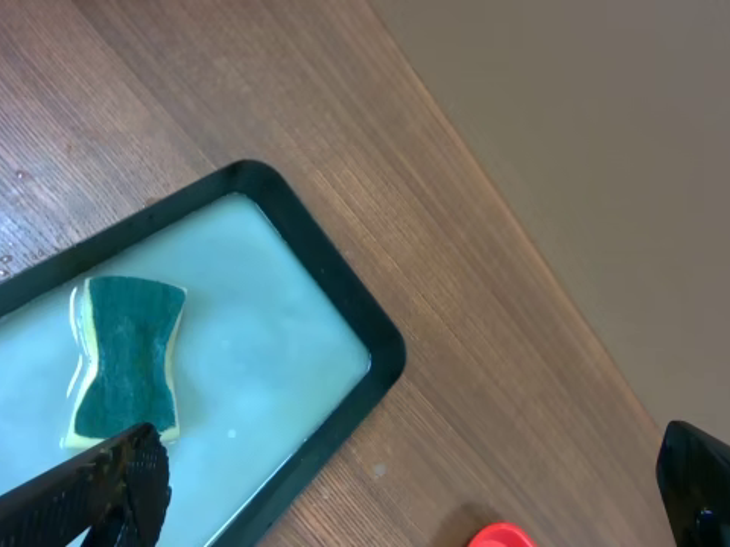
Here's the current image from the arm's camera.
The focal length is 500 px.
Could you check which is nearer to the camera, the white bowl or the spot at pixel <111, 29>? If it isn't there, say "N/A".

N/A

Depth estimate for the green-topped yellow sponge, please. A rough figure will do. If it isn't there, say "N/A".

roughly 11in

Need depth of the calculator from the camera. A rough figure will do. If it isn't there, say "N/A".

N/A

